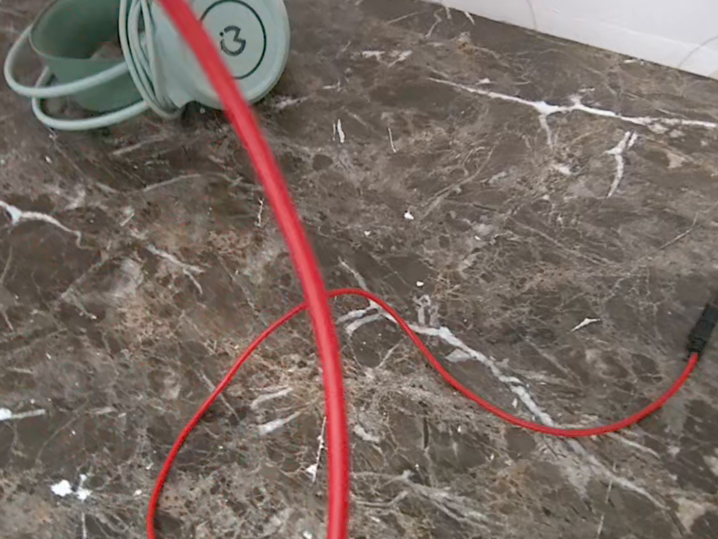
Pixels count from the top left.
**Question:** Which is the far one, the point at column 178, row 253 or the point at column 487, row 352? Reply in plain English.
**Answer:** The point at column 178, row 253 is further away.

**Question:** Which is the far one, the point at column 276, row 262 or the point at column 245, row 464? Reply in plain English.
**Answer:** The point at column 276, row 262 is further away.

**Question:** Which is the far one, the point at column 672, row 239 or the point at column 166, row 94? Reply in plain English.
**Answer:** The point at column 166, row 94 is further away.

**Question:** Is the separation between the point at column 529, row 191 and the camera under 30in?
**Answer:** yes

